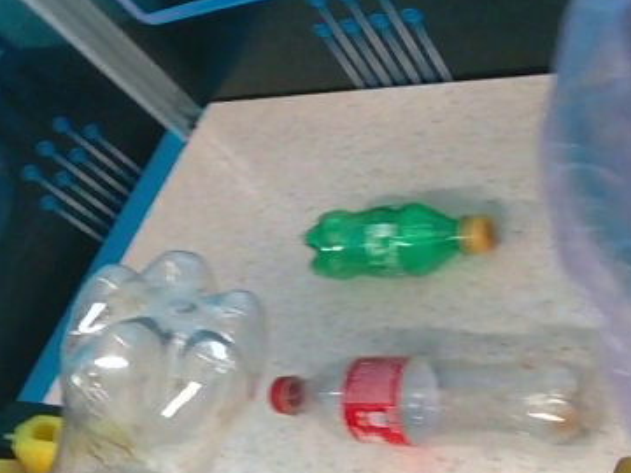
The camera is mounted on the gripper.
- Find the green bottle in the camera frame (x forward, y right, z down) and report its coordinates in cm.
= [53.6, 8.2, 0.1]
